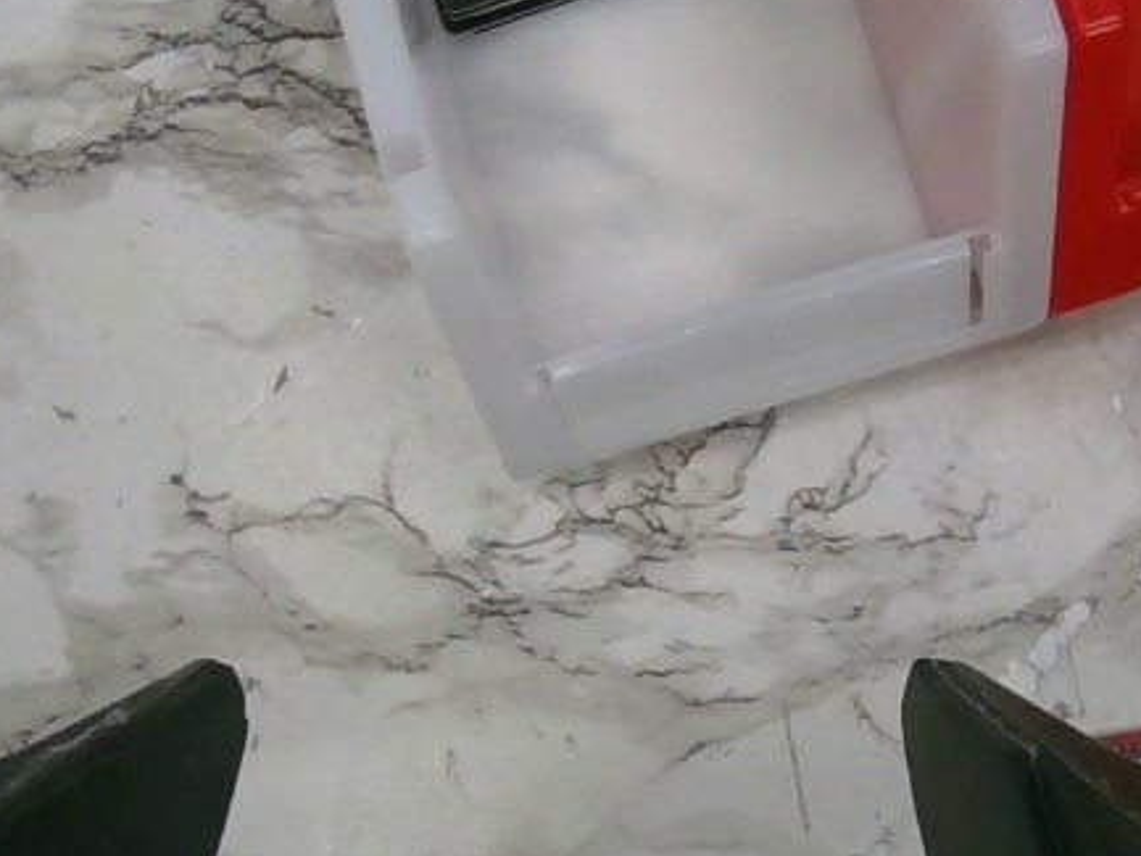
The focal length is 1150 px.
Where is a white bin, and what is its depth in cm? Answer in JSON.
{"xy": [718, 167], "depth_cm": 27.3}
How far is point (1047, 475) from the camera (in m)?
0.272
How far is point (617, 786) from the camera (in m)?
0.277
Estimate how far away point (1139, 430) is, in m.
0.271
